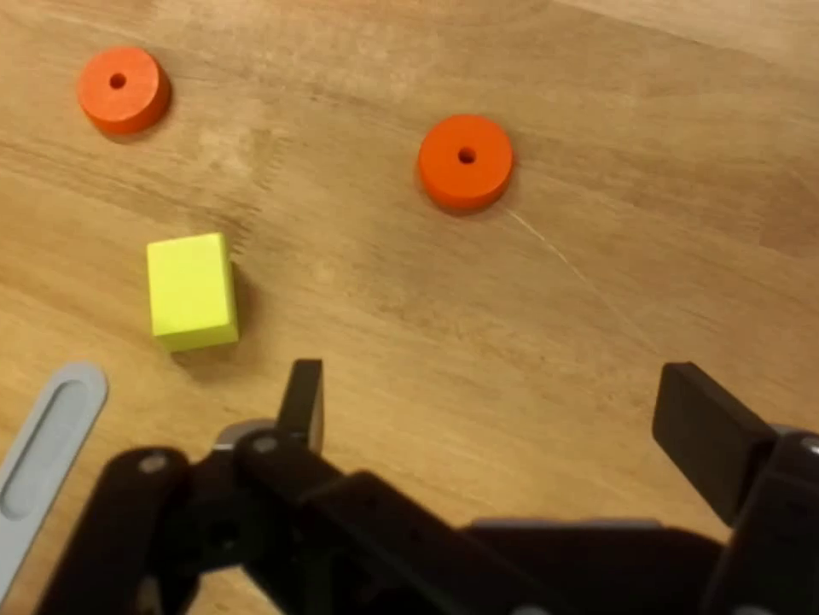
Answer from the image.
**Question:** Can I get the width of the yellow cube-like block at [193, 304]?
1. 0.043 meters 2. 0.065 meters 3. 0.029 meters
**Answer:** 3. 0.029 meters

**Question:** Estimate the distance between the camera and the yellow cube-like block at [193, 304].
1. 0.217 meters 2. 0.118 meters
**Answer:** 1. 0.217 meters

